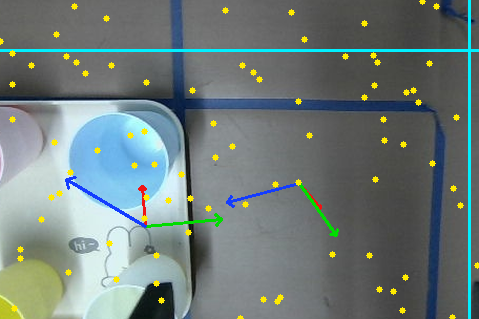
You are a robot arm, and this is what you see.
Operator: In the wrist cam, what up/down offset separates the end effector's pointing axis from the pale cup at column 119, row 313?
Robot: Target offset 149 mm down.
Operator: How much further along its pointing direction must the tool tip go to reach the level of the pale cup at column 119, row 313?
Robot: About 260 mm.
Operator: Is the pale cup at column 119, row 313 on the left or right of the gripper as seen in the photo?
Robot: Left, no doubt.
